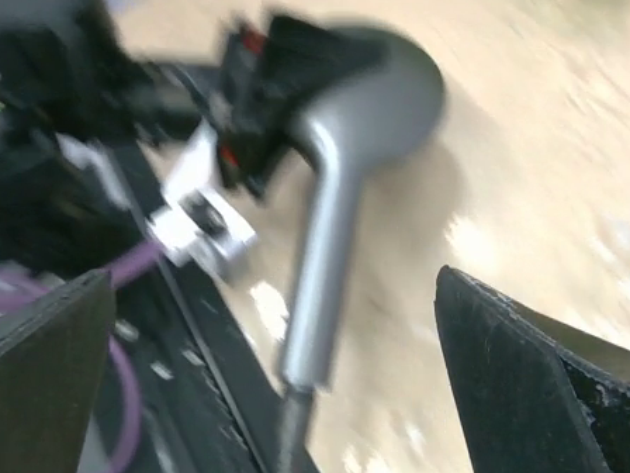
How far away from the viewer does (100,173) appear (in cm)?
54.9

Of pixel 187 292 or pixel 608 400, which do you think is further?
pixel 187 292

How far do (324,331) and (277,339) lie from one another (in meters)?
0.15

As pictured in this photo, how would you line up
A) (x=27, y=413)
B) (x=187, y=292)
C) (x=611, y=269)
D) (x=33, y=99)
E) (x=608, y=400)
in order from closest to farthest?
(x=608, y=400), (x=27, y=413), (x=33, y=99), (x=611, y=269), (x=187, y=292)

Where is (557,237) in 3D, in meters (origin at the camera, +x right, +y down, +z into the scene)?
(0.173, 0.000, 0.406)

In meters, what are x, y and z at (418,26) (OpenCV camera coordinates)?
(0.092, -0.187, 0.491)

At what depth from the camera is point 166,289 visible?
481 millimetres

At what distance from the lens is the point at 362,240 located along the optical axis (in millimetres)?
448

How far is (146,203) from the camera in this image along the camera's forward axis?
1.718ft

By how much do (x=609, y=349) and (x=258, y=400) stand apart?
370 mm

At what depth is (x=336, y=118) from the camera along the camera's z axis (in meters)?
0.33

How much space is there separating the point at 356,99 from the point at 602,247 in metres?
0.20

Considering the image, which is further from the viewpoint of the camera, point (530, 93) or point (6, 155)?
point (530, 93)

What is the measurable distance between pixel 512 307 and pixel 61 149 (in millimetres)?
301

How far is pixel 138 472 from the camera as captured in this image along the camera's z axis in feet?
1.43

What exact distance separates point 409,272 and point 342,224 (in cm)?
13.2

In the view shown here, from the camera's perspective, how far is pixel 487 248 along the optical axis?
1.372 feet

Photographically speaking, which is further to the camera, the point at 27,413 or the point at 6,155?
the point at 6,155

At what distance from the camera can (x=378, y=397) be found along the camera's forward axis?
0.41 metres

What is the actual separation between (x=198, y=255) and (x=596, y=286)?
270 millimetres

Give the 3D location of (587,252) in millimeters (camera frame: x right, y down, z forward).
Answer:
(189, 11, 398)

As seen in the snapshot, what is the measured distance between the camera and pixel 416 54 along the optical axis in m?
0.37

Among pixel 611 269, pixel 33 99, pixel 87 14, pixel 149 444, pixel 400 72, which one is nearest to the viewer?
pixel 87 14
